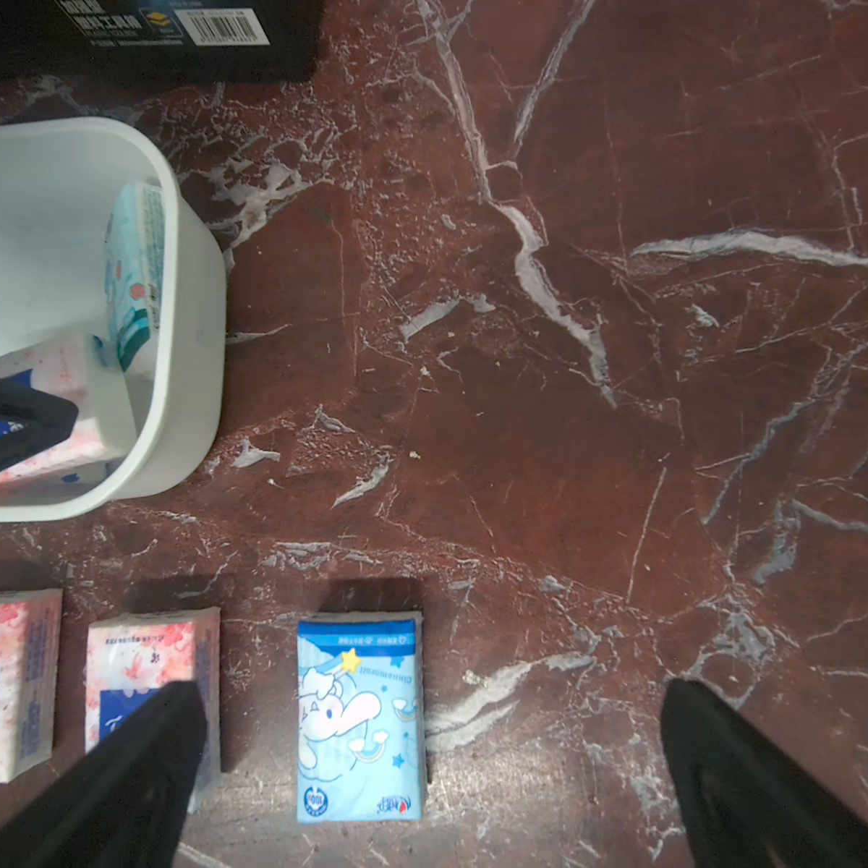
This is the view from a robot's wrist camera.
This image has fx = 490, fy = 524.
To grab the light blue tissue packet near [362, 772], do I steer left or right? Left.
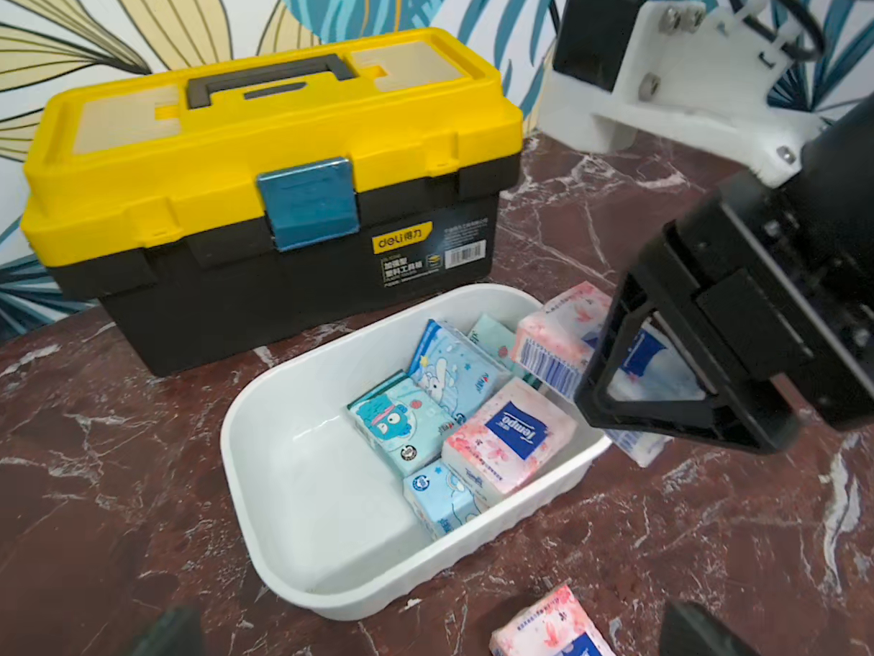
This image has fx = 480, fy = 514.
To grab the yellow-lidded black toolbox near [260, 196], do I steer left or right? Left.
